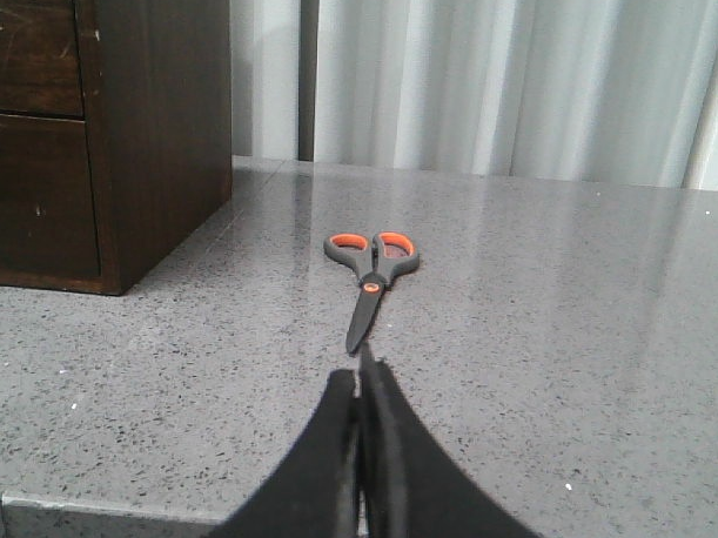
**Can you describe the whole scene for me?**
A pair of scissors lies on a speckled grey surface. A dark brown wooden piece of furniture stands on the left, and a pale ridged backdrop runs along the back. Dark gripper parts show at the bottom of the view.

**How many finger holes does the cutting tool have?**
Two finger holes

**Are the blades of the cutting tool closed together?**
Yes, the blades are closed.

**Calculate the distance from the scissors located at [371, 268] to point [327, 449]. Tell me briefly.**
About 35.1 cm apart.

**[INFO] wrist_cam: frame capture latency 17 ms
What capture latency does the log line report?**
17 ms

